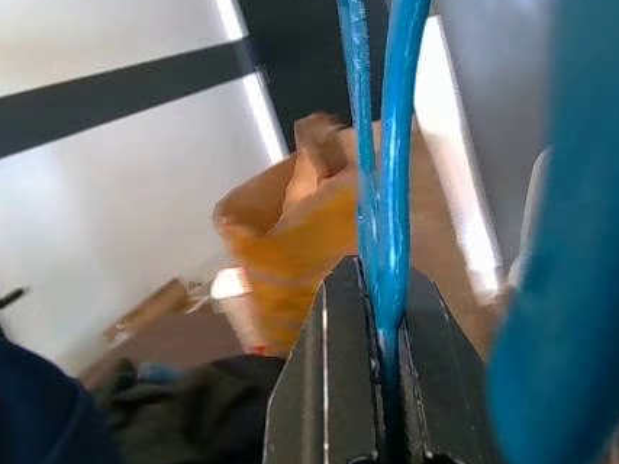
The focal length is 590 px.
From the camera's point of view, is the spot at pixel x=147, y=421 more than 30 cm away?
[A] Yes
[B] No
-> [A] Yes
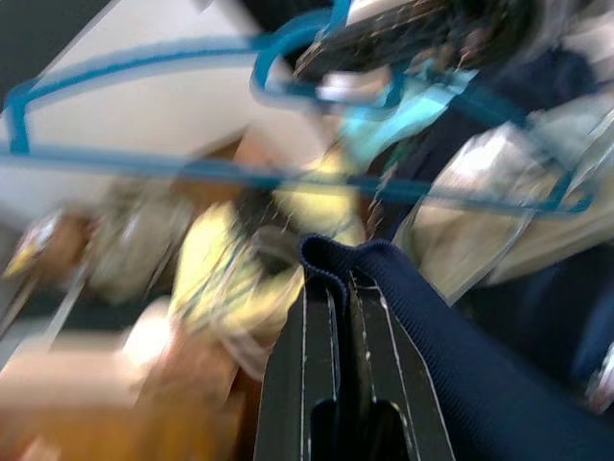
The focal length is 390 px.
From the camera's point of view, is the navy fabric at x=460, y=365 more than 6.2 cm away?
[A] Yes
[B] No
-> [A] Yes
